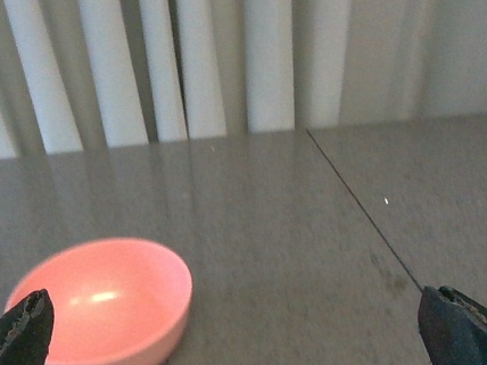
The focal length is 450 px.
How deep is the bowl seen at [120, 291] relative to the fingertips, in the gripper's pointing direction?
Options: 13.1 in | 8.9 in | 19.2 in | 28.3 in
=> 8.9 in
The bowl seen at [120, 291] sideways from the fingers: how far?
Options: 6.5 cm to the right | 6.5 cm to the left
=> 6.5 cm to the left
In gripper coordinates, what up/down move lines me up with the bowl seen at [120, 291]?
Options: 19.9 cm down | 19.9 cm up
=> 19.9 cm down
